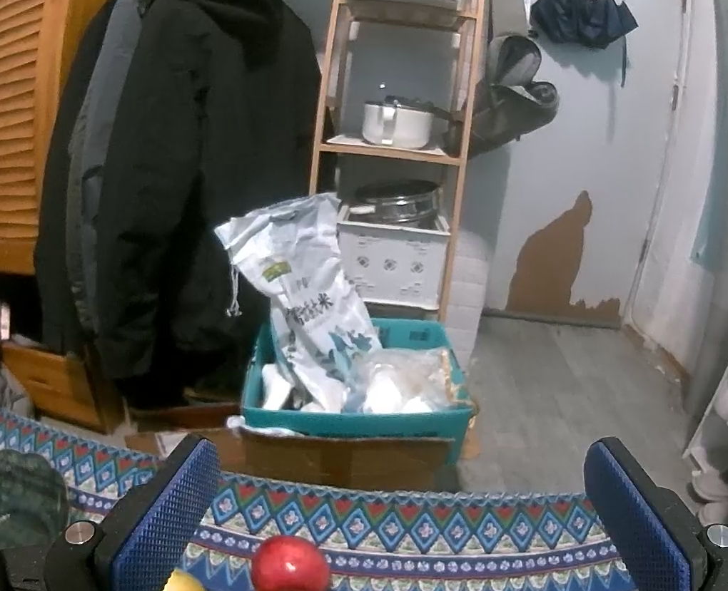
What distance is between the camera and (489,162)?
3.561ft

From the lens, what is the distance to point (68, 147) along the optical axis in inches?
24.45

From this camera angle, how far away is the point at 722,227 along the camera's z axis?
114.6 cm

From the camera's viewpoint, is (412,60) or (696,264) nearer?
(412,60)

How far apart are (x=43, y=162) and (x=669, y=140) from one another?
2.059m

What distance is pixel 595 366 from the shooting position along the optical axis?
1.462 meters

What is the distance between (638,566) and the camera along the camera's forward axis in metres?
0.064

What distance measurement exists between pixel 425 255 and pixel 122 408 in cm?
84.2

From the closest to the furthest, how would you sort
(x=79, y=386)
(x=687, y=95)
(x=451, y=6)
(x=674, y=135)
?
(x=451, y=6)
(x=79, y=386)
(x=687, y=95)
(x=674, y=135)

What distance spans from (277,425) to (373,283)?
36.7cm

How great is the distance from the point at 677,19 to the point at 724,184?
0.744 meters

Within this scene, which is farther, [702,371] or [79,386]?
[702,371]

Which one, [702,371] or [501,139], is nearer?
[501,139]

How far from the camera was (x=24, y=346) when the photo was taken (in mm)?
882

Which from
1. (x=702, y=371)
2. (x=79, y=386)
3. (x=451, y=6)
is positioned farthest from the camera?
(x=702, y=371)

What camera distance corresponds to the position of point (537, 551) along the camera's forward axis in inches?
15.28

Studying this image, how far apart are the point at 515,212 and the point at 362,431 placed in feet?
4.137

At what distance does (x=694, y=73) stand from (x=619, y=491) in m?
1.933

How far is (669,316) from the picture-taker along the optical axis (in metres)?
1.486

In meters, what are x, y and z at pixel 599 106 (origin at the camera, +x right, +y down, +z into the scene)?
(0.881, -0.743, 1.406)

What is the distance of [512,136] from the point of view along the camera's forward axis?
86.8cm

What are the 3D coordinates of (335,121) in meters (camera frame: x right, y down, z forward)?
(-0.072, -0.401, 0.962)

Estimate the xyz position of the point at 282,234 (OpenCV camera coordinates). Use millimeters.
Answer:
(-130, -96, 685)
